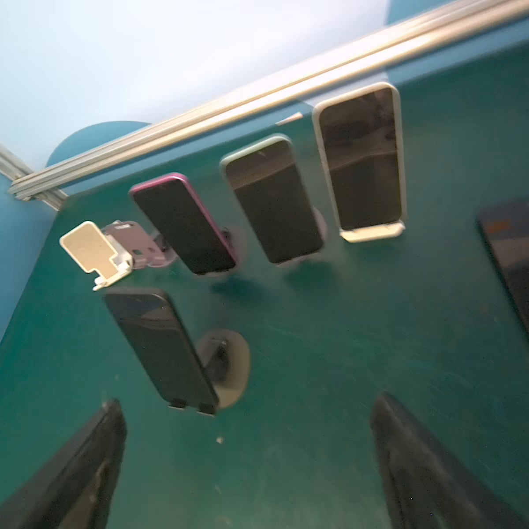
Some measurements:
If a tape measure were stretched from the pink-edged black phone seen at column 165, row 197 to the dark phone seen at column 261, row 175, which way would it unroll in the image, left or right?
Right.
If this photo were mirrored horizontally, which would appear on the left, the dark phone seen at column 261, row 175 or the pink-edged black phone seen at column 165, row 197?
The dark phone.
